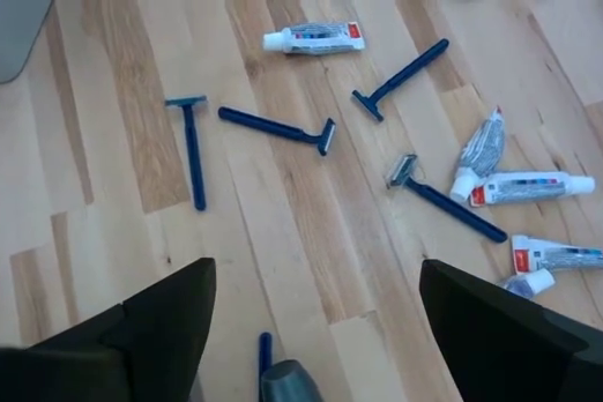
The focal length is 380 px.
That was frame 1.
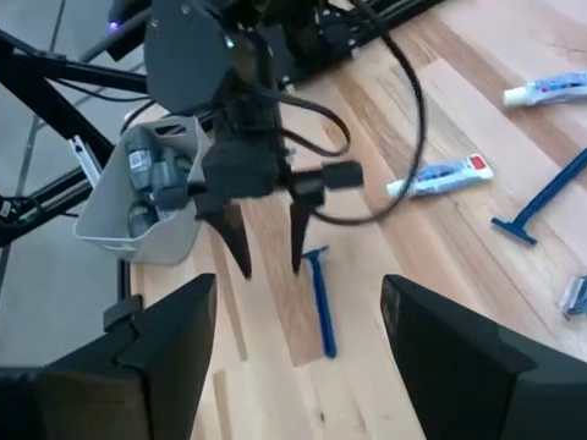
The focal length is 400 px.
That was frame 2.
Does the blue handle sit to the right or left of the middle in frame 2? right
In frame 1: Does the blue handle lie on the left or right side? right
